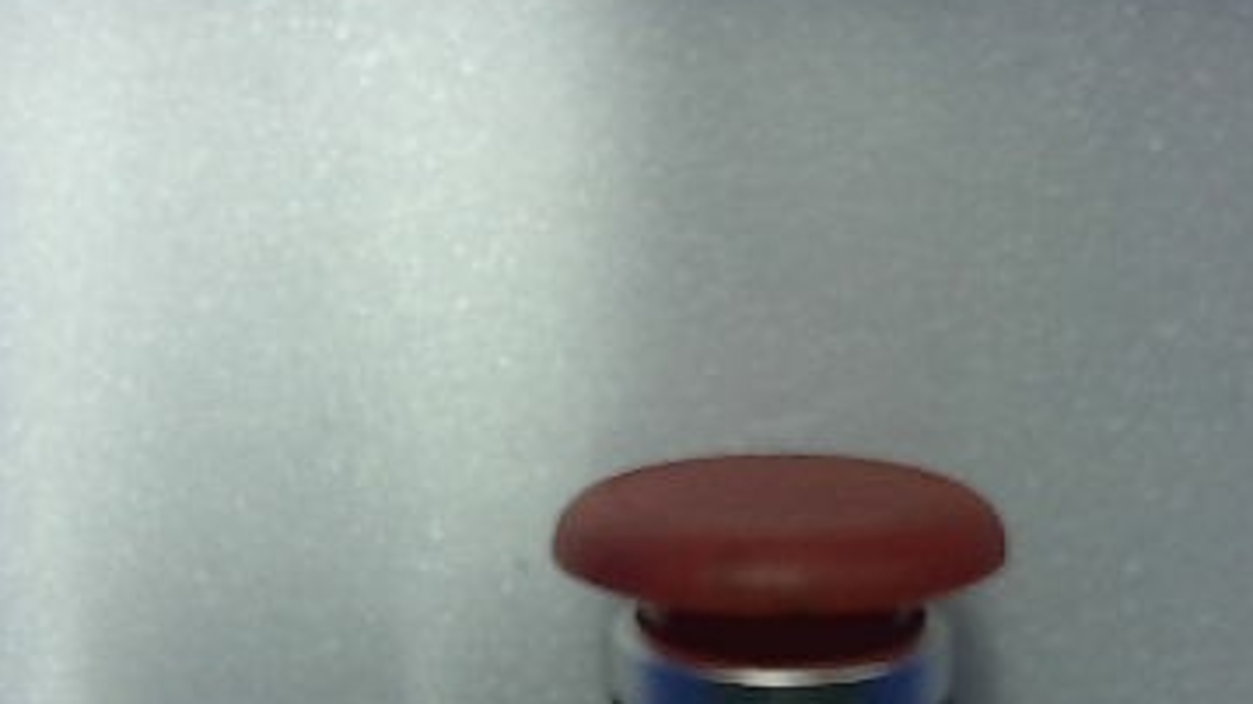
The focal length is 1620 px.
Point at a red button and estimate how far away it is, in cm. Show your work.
Position in the image: (750, 555)
Endpoints: (558, 560), (1002, 560)
Apparent size = 1002 - 558 = 444 px
Real size ≈ 3.7 cm
Distance = focal length * real size / apparent size = 1620 * 3.7 / 444 = 13.5 cm
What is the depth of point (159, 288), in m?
0.160
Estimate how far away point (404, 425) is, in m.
0.161
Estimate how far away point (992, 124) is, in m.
0.157
